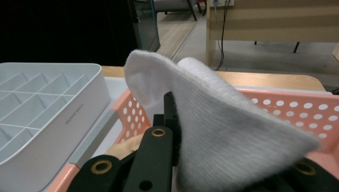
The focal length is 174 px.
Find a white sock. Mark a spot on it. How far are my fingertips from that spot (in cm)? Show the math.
Where the fingertips would meet: pixel (182, 109), depth ≈ 11.2 cm
White sock: pixel (216, 120), depth ≈ 6.5 cm
Forward = object depth - fingertip depth = 6.5 - 11.2 = -4.7 cm
Right of the fingertips ≈ 0.9 cm
Down from the fingertips ≈ 0.1 cm
Distance = √(forward² + right² + down²) = √((-4.7)² + 0.9² + 0.1²) = 4.8 cm
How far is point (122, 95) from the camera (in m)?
0.251
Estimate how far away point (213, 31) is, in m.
1.404
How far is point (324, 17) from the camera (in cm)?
110.6
